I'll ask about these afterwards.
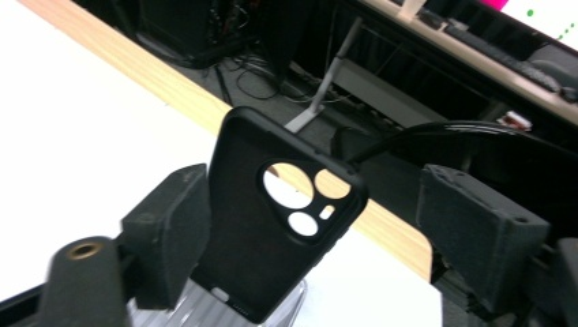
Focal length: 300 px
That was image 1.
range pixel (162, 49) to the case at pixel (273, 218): 66.3 inches
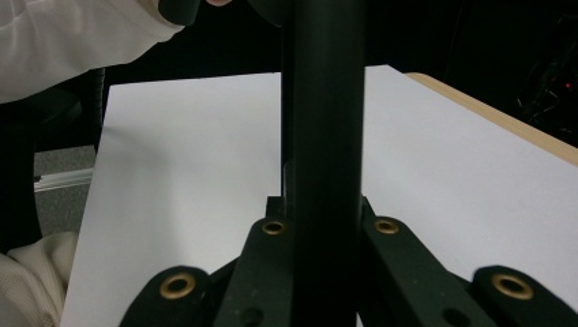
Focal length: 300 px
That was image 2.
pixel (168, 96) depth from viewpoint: 16.6 inches
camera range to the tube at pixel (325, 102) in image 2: 2.1 inches
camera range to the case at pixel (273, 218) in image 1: 6.4 inches
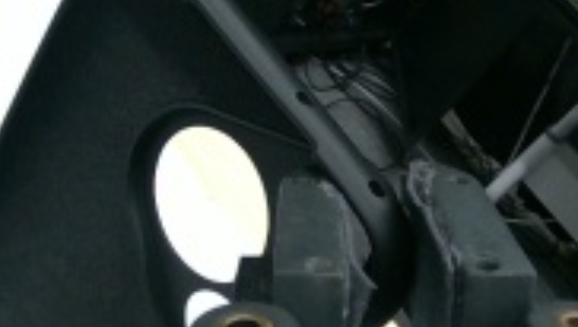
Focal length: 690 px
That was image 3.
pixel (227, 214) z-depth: 19.0 inches
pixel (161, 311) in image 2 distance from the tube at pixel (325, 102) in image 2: 1.8 inches
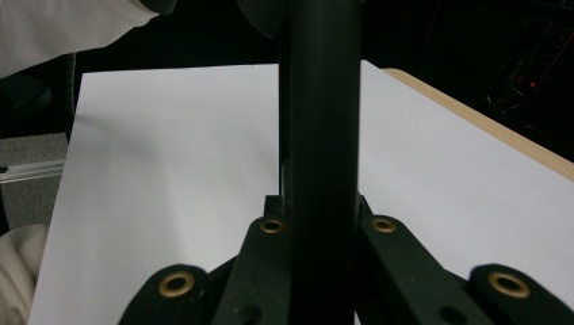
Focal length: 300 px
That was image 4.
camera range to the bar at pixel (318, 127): 2.2 inches
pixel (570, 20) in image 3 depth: 38.7 inches
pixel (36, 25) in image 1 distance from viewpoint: 15.5 inches
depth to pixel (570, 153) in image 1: 18.9 inches
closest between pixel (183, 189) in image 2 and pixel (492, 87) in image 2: pixel (183, 189) in image 2
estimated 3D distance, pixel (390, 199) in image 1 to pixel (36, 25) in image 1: 29.7 inches
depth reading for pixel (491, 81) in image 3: 75.1 inches
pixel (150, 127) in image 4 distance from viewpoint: 13.0 inches
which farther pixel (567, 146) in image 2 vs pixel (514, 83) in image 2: pixel (514, 83) in image 2
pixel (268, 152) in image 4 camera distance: 12.4 inches
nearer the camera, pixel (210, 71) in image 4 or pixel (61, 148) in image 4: pixel (210, 71) in image 4
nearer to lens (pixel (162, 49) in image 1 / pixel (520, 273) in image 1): pixel (520, 273) in image 1
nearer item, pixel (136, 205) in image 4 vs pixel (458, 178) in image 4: pixel (136, 205) in image 4
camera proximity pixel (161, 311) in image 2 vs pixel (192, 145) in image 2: pixel (161, 311) in image 2
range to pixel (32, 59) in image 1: 13.7 inches
